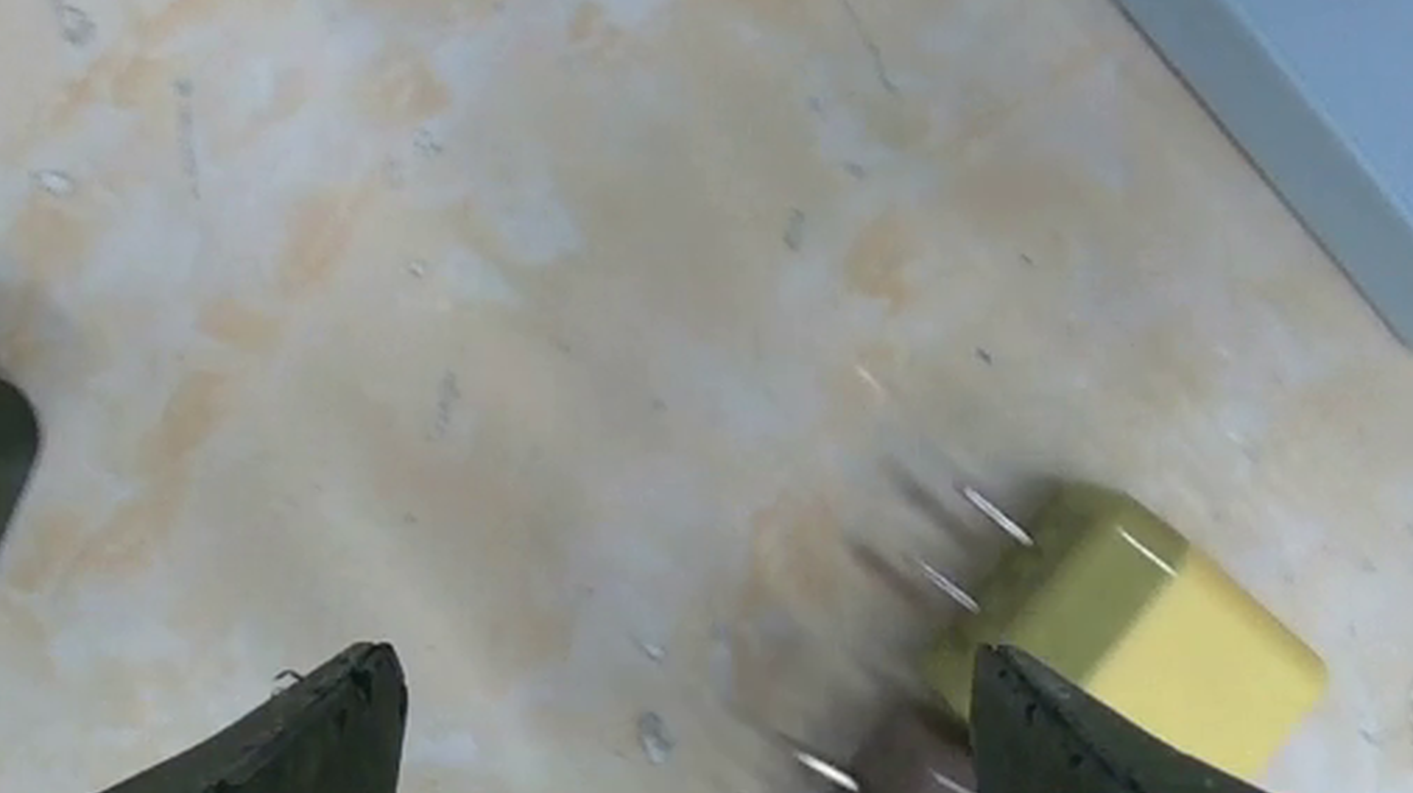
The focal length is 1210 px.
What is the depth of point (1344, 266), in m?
0.192
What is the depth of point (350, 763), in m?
0.126
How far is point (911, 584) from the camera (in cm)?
19.9
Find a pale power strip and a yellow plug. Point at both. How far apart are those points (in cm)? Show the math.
Pale power strip: at (1392, 6), depth: about 16.2 cm
Yellow plug: at (1104, 598), depth: about 17.6 cm
Gap in the image plane: about 8.8 cm
Depth gap = 17.6 - 16.2 = 1.4 cm
Total distance = sqrt(gap in the image plane^2 + depth gap^2) = sqrt(8.8^2 + 1.4^2) = 8.9 cm
